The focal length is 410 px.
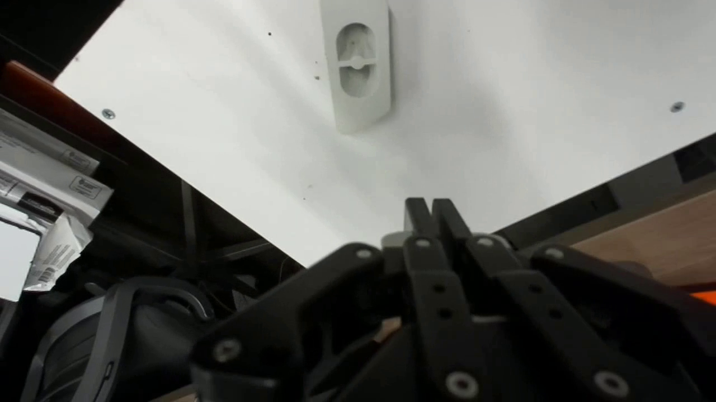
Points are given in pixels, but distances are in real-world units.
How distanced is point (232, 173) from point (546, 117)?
22.1 cm

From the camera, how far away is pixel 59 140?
618mm

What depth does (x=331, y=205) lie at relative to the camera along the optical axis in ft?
1.053

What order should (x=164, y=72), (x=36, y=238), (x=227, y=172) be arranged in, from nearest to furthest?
(x=164, y=72) → (x=227, y=172) → (x=36, y=238)

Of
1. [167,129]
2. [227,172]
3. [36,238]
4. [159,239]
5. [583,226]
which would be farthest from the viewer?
[159,239]

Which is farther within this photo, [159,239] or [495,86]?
[159,239]

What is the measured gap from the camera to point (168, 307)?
0.914 m

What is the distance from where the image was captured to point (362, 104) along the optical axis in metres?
0.259

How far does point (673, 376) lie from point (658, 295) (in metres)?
0.020

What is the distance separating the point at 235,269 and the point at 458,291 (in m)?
1.438

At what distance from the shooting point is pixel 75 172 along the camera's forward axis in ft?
1.982

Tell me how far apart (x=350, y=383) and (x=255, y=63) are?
21.1cm

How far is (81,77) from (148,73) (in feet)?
0.136

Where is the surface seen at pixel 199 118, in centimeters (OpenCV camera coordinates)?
(-10.4, -5.6, 26.8)

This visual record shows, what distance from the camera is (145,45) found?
0.237 meters

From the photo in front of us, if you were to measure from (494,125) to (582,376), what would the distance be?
226 millimetres

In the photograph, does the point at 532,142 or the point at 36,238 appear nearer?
the point at 532,142

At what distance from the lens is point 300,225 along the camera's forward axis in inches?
13.19

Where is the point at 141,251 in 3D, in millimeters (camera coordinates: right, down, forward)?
(-697, 156, 1314)

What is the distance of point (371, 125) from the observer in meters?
0.272

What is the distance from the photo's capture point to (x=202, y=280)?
1.347 meters

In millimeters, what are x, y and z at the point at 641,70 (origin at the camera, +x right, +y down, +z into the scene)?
(171, -80, 249)
